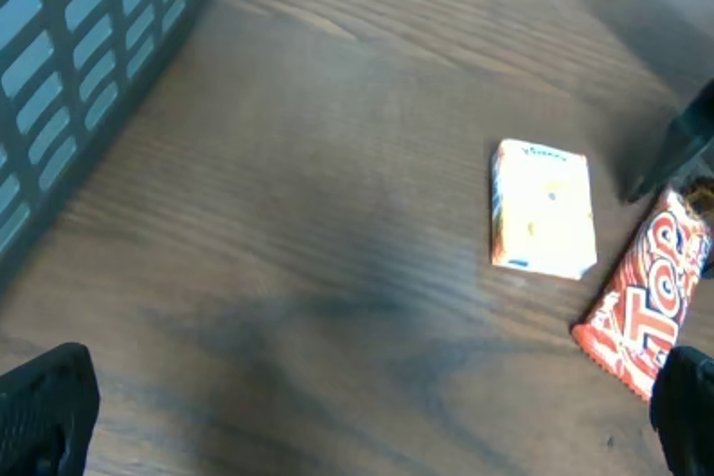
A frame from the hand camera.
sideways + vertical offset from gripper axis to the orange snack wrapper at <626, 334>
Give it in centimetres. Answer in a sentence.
In the gripper frame, pointing the fingers straight at the orange snack wrapper at <626, 334> calls for a shift of 13.3 centimetres right and 13.8 centimetres down.

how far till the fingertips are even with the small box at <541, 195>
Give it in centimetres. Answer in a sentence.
For the fingertips to be even with the small box at <541, 195>, the arm must advance 21.6 centimetres.

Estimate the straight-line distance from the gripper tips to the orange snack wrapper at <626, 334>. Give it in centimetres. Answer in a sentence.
The Euclidean distance from the gripper fingertips to the orange snack wrapper at <626, 334> is 25.3 centimetres.

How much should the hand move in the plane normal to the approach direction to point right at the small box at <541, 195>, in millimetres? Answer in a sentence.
The sideways and vertical offset from the gripper's axis to the small box at <541, 195> is 94 millimetres right and 82 millimetres down.

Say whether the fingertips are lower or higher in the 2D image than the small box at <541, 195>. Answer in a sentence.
The fingertips are lower in the 2D image.

